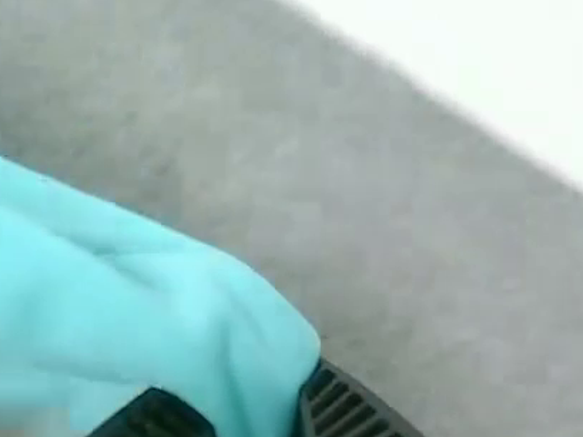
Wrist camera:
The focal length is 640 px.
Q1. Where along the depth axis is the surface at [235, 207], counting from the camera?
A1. The depth of the surface at [235, 207] is 428 mm.

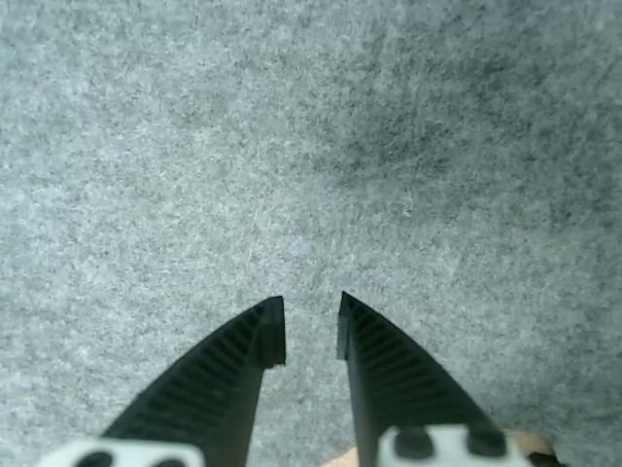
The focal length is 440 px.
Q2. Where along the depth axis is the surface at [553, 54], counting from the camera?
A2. The depth of the surface at [553, 54] is 157 mm.

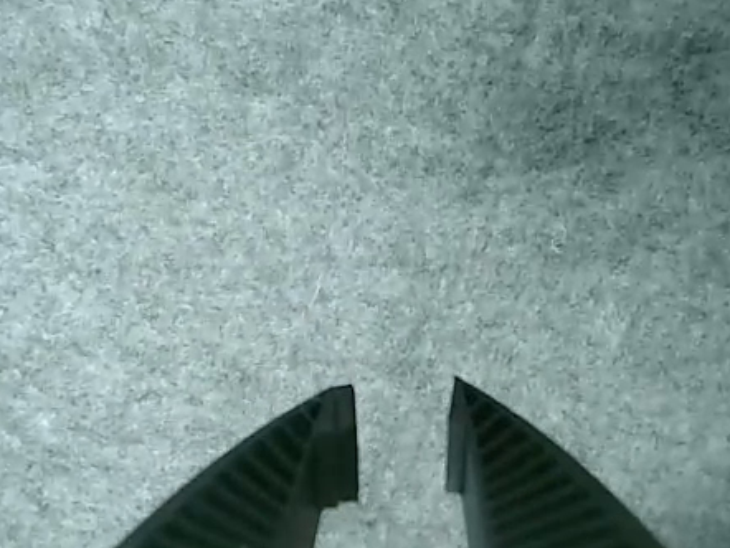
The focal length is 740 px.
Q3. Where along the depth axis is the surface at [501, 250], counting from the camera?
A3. The depth of the surface at [501, 250] is 202 mm.

